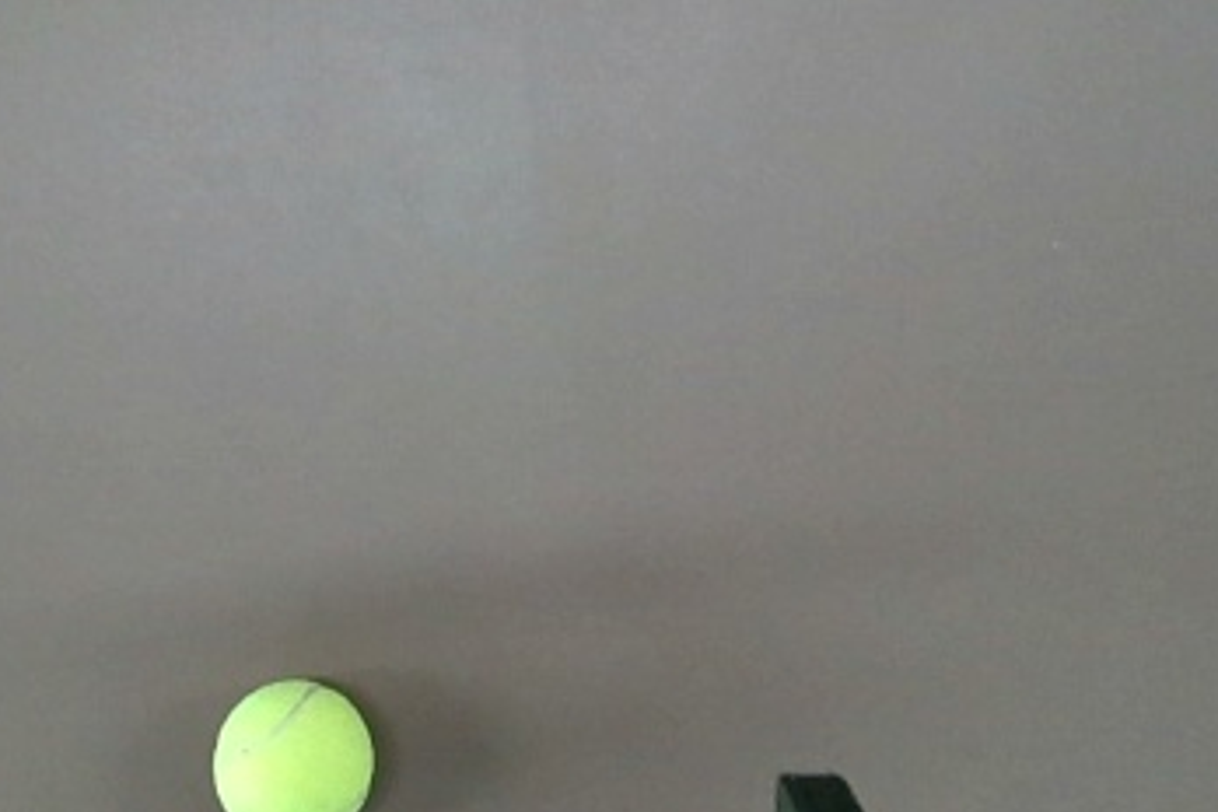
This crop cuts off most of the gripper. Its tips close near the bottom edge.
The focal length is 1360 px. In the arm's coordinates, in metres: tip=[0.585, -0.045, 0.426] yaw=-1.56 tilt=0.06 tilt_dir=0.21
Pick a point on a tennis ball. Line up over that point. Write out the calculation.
Tennis ball: pixel (288, 768)
Spot straight below the gripper: (456, 405)
Gap right in the picture ≈ -0.070 m
Gap up in the picture ≈ -0.142 m
Picture right, in the arm's axes = (cos(yaw), sin(yaw)) = (cos(-1.56), sin(-1.56)) = (0.011, -1.000)
Picture up, in the arm's axes = (-sin(yaw), cos(yaw)) = (1.000, 0.011)
Move = gap right × picture right + gap up × picture up = -0.070 × (0.011, -1.000) + (-0.142) × (1.000, 0.011) = (-0.143, 0.068) m
Target = tip + move = (0.585, -0.045) + (-0.143, 0.068) = (0.442, 0.023) m
Length of the move = √((-0.143)² + 0.068²) = 0.158 m
Lined up to begin with (within 0.02 m)? 0.158 ≥ 0.02, so no
